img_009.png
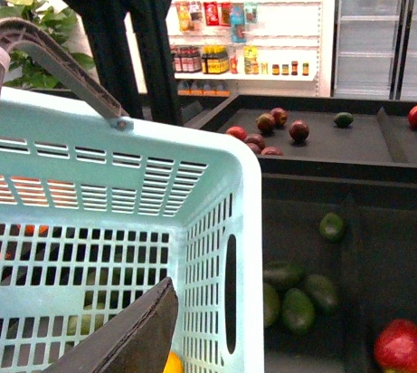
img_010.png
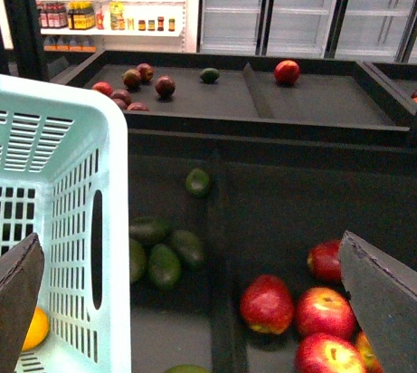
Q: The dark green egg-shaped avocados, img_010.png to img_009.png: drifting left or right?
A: right
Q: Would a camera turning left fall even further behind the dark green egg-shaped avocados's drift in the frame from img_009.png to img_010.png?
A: no
